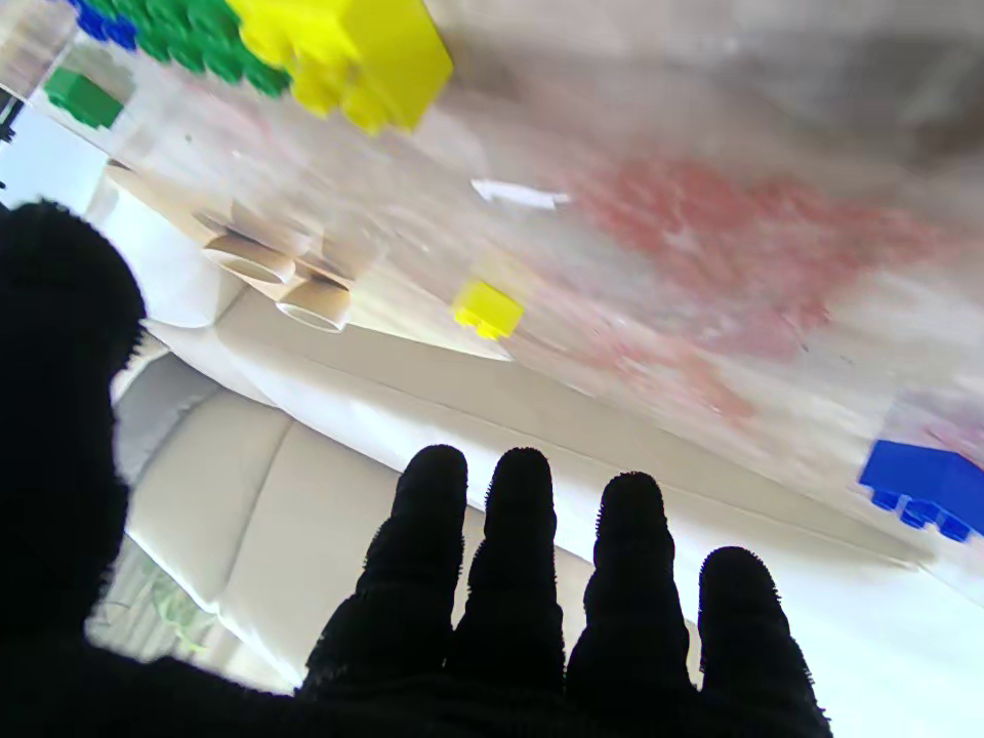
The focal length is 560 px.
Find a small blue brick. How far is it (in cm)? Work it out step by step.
Position in the image: (926, 483)
Edges: (922, 527), (946, 451)
Span in the image = √((946 - 922)² + (527 - 451)²) = 80 px
Real span ≈ 2.8 cm
Depth = focal length × real span / span in the image = 560 × 2.8 / 80 = 19.6 cm
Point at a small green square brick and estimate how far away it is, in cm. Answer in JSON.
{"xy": [74, 93], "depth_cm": 32.6}
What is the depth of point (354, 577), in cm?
52.1
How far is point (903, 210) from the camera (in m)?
0.099
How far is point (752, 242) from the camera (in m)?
0.133
